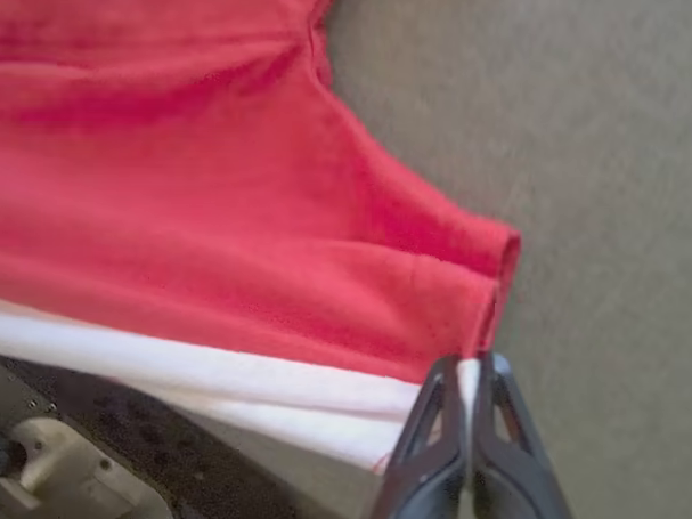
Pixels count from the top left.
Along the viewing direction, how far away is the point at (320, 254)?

Around 193 mm

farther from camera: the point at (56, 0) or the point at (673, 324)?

The point at (56, 0)

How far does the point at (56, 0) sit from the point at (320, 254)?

Around 134 mm

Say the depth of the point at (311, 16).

Around 217 mm

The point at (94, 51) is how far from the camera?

Around 228 mm

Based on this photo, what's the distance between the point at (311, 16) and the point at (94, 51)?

Around 79 mm

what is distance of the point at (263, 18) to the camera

Around 218 mm

